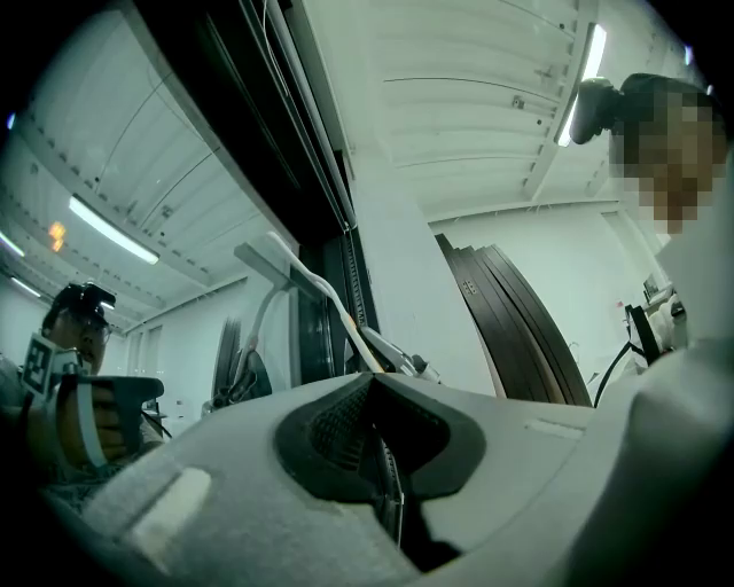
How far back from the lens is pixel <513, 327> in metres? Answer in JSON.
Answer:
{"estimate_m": 0.53}
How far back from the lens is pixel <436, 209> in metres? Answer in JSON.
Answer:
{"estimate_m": 1.77}
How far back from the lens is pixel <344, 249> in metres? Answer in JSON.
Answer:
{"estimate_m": 0.49}
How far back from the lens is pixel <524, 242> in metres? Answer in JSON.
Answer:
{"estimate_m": 1.54}
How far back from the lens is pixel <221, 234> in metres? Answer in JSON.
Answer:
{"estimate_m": 1.44}
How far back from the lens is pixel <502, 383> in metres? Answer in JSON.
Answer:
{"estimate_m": 0.40}
